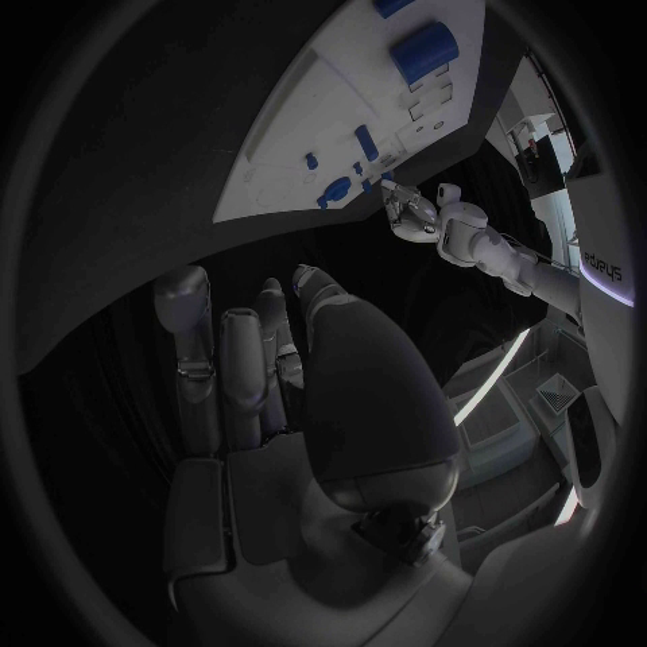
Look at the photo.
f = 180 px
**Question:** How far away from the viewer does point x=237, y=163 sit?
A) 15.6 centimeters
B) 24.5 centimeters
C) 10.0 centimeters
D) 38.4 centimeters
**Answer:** A)

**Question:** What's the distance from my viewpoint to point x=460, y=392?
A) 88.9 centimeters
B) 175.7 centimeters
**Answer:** B)

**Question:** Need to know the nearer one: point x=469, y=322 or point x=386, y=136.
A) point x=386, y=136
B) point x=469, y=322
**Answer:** A)

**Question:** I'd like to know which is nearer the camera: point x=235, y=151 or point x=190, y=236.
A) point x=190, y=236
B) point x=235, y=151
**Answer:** B)

